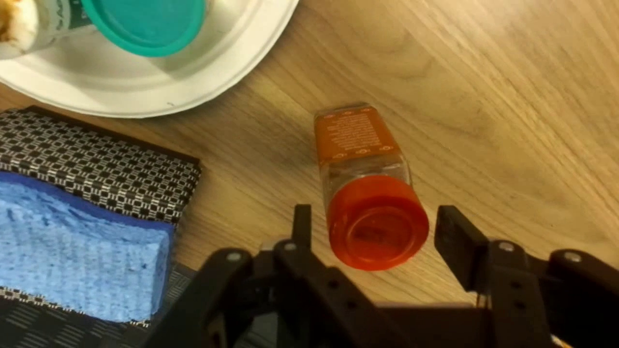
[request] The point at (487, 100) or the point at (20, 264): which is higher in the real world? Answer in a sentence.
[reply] It's the point at (20, 264).
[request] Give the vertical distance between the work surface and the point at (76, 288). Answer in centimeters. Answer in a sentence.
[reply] Its height is 8.3 cm.
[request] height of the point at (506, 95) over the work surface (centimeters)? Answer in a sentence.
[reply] Its height is 0.0 cm.
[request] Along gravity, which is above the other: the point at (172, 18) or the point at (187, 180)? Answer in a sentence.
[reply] It's the point at (172, 18).
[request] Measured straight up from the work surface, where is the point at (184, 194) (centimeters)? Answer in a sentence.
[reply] Its height is 4.8 cm.
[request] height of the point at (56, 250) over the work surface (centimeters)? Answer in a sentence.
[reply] It's 8.2 cm up.
